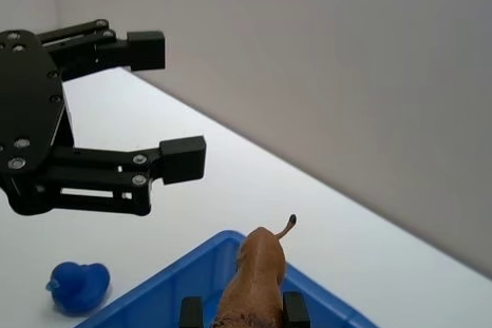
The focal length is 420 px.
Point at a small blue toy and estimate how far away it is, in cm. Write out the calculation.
Pixel: (79, 286)
Opposite edges: (46, 288), (108, 290)
Size in pixels = √((108 - 46)² + (290 - 288)²) = 62 px
Actual size ≈ 5.1 cm
Distance from the camera = focal length × actual size / size in pixels = 420 × 5.1 / 62 = 34.5 cm
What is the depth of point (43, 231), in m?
0.44
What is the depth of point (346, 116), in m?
0.51
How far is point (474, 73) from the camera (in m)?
0.40
